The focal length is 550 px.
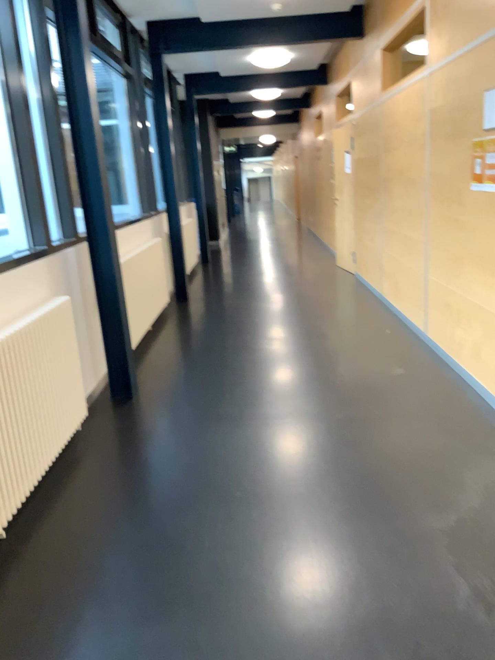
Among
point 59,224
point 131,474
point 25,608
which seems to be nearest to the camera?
point 25,608

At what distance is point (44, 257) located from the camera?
3.04 metres

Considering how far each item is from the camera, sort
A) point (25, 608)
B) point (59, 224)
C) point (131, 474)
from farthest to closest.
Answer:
1. point (59, 224)
2. point (131, 474)
3. point (25, 608)

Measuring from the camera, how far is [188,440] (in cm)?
315

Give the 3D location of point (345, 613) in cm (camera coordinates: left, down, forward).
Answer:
(-33, 96, 182)

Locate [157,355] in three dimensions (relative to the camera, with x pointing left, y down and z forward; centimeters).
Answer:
(77, 28, 475)

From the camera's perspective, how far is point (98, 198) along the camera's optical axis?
137 inches

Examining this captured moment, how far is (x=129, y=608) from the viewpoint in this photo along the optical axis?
1.92m

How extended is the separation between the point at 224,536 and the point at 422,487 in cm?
94

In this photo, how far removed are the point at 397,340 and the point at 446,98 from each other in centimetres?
186

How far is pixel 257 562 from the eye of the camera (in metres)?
2.11

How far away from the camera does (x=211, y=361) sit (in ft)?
14.7

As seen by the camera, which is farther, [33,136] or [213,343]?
[213,343]

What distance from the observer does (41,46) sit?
3.51m

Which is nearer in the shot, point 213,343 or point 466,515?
point 466,515

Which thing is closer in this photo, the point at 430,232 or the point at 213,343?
the point at 430,232

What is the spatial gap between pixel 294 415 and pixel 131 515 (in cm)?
124

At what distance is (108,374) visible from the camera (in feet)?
12.5

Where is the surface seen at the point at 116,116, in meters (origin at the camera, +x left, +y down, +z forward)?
(0.84, -1.33, 3.55)

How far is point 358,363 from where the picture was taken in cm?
412

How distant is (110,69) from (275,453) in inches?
101

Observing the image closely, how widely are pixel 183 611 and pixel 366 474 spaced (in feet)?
3.69

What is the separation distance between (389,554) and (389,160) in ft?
12.5
